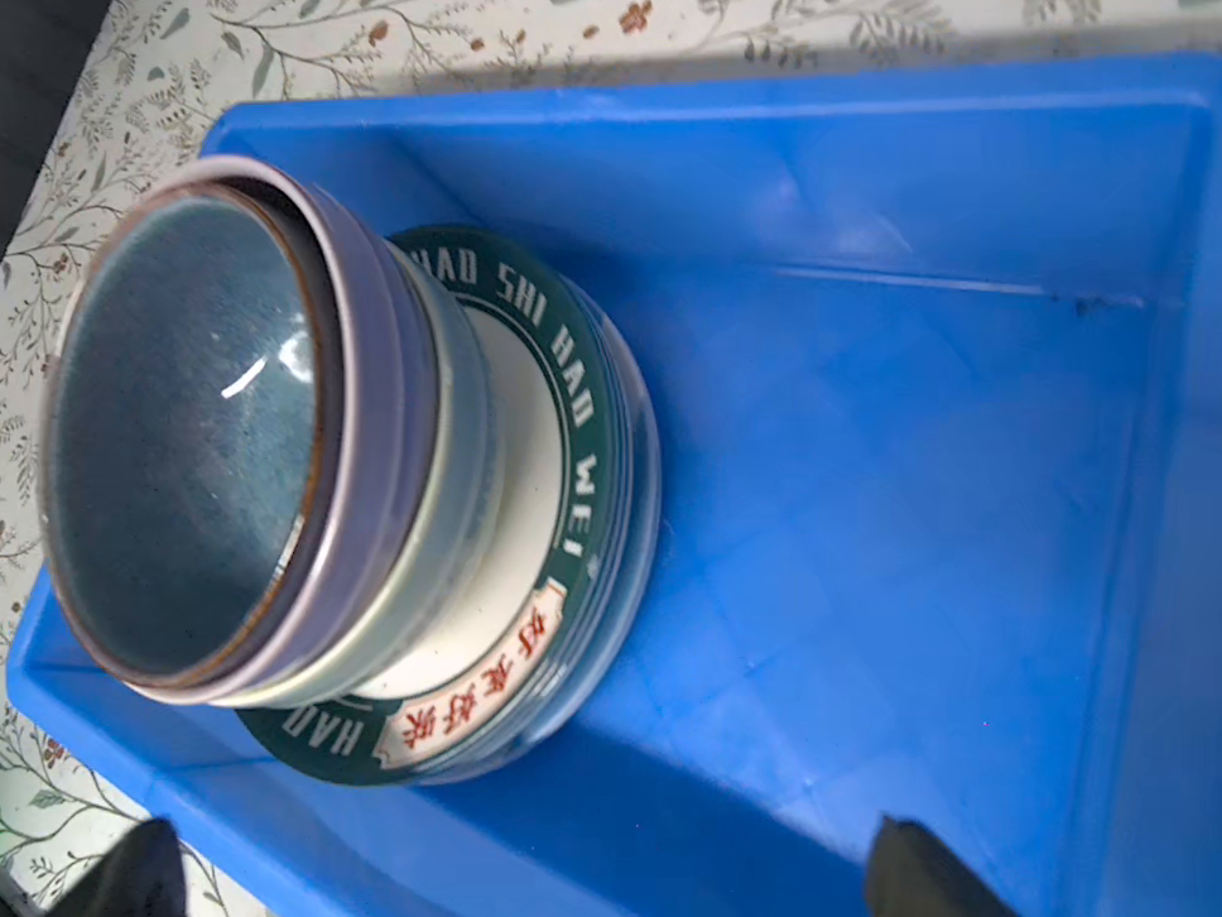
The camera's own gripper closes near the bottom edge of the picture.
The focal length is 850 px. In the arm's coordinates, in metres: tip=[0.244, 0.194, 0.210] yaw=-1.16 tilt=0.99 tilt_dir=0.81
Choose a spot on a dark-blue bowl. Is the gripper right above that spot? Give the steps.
Dark-blue bowl: at (192, 445)
Where the gripper would land: (860, 810)
Gap right in the image ≈ -0.206 m
Gap up in the image ≈ 0.118 m
Image right, in the arm's axes = (cos(yaw), sin(yaw)) = (cos(-1.16), sin(-1.16)) = (0.399, -0.917)
Image up, in the arm's axes = (-sin(yaw), cos(yaw)) = (0.917, 0.399)
Move = gap right × image right + gap up × image up = -0.206 × (0.399, -0.917) + 0.118 × (0.917, 0.399) = (0.026, 0.236) m
Target = tip + move = (0.244, 0.194) + (0.026, 0.236) = (0.270, 0.430) m
Distance to move = √(0.026² + 0.236²) = 0.237 m
Lined up (within 0.02 m)? 0.237 ≥ 0.02, so no
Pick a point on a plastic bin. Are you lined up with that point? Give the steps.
Plastic bin: at (937, 457)
Where the gripper would land: (860, 810)
Gap right in the image ≈ 0.039 m
Gap up in the image ≈ 0.094 m
Image right, in the arm's axes = (cos(yaw), sin(yaw)) = (cos(-1.16), sin(-1.16)) = (0.399, -0.917)
Image up, in the arm's axes = (-sin(yaw), cos(yaw)) = (0.917, 0.399)
Move = gap right × image right + gap up × image up = 0.039 × (0.399, -0.917) + 0.094 × (0.917, 0.399) = (0.102, 0.002) m
Target = tip + move = (0.244, 0.194) + (0.102, 0.002) = (0.346, 0.196) m
Distance to move = √(0.102² + 0.002²) = 0.102 m
Lined up (within 0.02 m)? 0.102 ≥ 0.02, so no
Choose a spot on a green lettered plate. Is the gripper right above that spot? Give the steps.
Green lettered plate: at (577, 432)
Where the gripper would land: (860, 810)
Gap right in the image ≈ -0.069 m
Gap up in the image ≈ 0.112 m
Image right, in the arm's axes = (cos(yaw), sin(yaw)) = (cos(-1.16), sin(-1.16)) = (0.399, -0.917)
Image up, in the arm's axes = (-sin(yaw), cos(yaw)) = (0.917, 0.399)
Move = gap right × image right + gap up × image up = -0.069 × (0.399, -0.917) + 0.112 × (0.917, 0.399) = (0.075, 0.108) m
Target = tip + move = (0.244, 0.194) + (0.075, 0.108) = (0.319, 0.302) m
Distance to move = √(0.075² + 0.108²) = 0.131 m
Lined up (within 0.02 m)? 0.131 ≥ 0.02, so no
